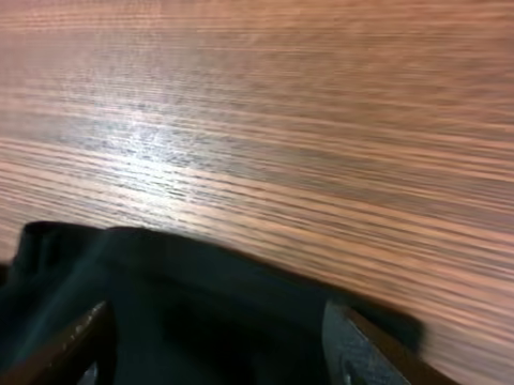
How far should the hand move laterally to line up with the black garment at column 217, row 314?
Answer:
Left 0.3 cm
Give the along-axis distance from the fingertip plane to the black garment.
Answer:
1.7 cm
